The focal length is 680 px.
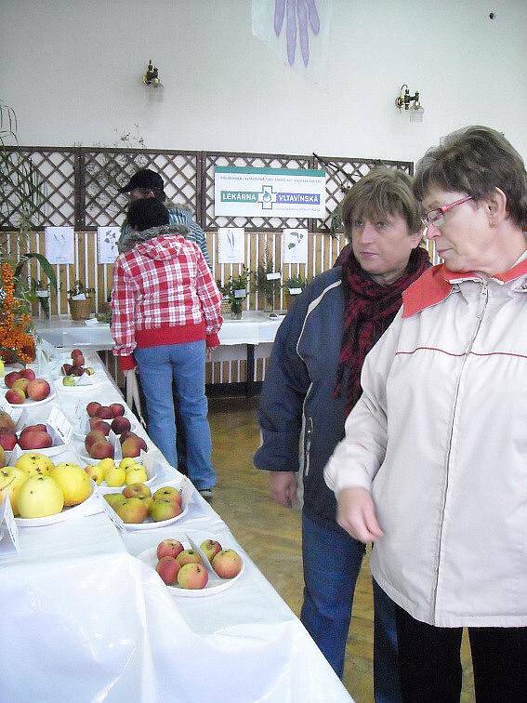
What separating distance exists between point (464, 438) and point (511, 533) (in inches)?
5.9

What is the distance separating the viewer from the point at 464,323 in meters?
1.03

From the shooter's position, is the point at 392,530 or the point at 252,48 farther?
the point at 252,48

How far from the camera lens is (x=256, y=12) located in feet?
9.23

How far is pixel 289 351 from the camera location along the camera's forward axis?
1611 millimetres

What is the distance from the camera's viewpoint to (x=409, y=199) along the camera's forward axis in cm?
149

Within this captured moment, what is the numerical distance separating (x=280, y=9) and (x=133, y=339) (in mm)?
1589

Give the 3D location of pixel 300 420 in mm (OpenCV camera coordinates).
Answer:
(92, 172, 1683)

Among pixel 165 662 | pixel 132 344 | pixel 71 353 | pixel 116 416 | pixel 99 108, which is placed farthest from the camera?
pixel 99 108

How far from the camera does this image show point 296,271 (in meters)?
6.34

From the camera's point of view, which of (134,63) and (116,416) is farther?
(134,63)

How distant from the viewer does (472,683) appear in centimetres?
197

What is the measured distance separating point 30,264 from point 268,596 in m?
5.05

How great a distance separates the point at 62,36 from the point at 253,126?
1743 mm

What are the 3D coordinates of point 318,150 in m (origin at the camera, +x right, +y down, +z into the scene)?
(0.51, -1.87, 6.32)

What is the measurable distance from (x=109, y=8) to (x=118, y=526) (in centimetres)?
552

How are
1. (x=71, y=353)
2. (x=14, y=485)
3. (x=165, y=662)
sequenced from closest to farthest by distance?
(x=165, y=662) < (x=14, y=485) < (x=71, y=353)

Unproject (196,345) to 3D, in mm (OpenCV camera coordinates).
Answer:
(-312, -28, 3166)

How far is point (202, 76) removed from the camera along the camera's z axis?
19.5 feet

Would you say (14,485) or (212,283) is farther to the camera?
(212,283)

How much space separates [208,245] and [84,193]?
1.14 meters

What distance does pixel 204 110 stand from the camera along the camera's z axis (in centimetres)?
597

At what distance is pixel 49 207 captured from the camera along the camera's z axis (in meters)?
5.72
